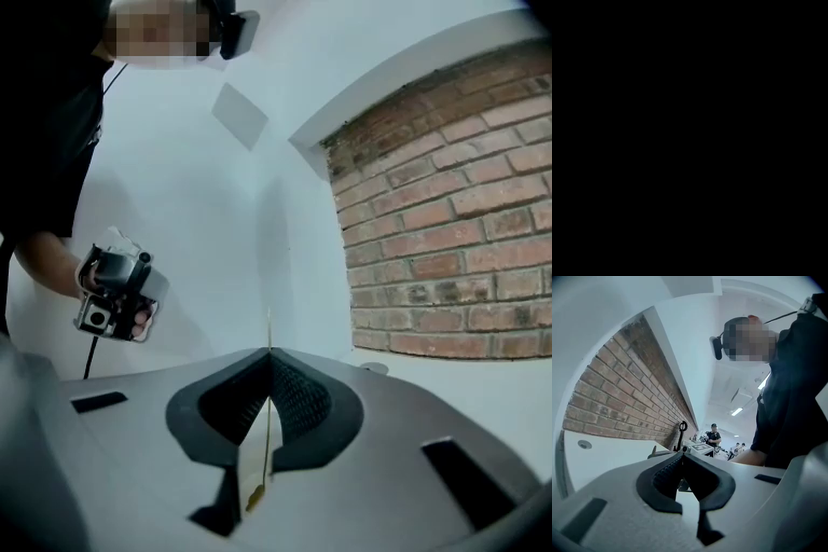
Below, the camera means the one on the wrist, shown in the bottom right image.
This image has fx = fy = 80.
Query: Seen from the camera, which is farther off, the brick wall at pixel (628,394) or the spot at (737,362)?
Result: the spot at (737,362)
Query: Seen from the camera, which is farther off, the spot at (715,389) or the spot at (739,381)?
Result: the spot at (715,389)
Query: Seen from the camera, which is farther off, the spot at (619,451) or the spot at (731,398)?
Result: the spot at (731,398)
